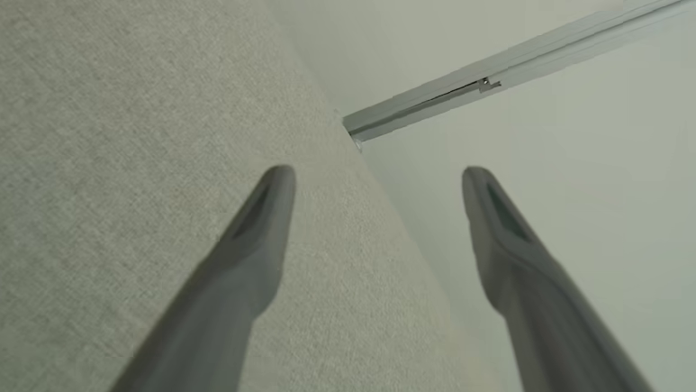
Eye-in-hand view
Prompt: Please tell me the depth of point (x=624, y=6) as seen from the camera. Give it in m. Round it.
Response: Its depth is about 0.57 m.

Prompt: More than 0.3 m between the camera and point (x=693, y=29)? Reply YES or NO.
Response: YES

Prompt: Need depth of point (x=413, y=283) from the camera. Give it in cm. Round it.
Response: Estimated at 43 cm.

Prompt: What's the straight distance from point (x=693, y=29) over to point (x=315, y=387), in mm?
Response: About 699 mm apart.

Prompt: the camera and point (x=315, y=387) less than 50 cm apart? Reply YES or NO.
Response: YES

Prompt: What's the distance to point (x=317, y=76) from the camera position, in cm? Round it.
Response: The depth is 71 cm.

